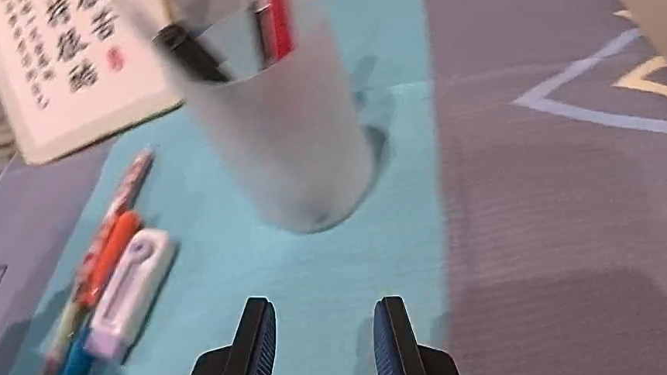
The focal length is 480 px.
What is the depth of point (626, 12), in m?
0.287
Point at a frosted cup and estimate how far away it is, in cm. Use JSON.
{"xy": [285, 132], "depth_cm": 19.7}
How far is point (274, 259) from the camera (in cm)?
23.8
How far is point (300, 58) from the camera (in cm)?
18.2
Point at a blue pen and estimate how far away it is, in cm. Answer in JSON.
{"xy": [79, 362], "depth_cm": 21.7}
